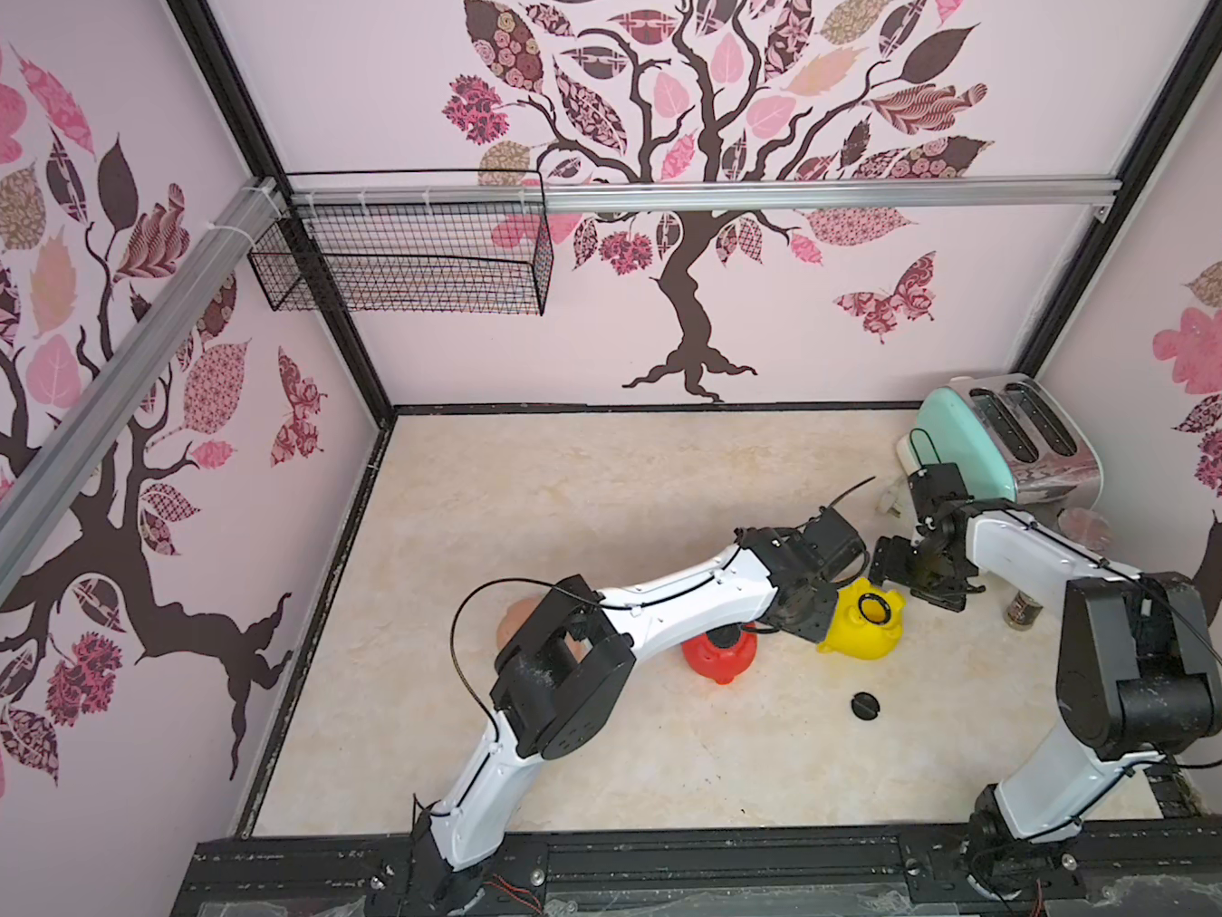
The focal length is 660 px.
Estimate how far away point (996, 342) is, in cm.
121.6
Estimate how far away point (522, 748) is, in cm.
52.9
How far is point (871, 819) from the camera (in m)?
0.80
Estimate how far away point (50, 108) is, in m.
0.60
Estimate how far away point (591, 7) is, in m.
0.78
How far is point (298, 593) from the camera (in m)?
0.98
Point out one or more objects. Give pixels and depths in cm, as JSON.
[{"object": "black wire basket", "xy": [343, 244], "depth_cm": 96.7}]
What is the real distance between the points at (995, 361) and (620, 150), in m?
0.79
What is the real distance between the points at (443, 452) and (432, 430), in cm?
6.9
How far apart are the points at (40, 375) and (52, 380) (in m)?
0.01
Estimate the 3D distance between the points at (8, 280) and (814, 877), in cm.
99.1
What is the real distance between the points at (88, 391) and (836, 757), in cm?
91.4
